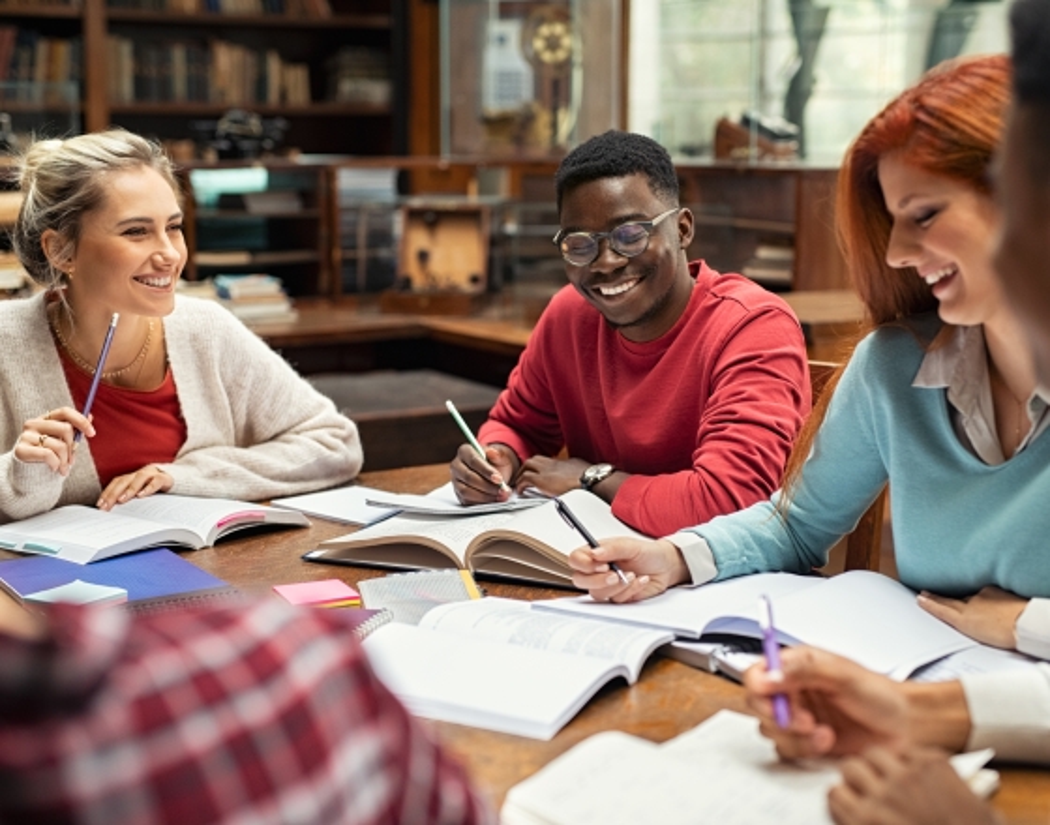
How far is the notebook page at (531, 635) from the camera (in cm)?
147.0
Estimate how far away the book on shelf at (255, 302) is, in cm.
458.2
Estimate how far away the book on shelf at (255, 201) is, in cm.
496.5
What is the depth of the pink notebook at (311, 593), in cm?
170.4
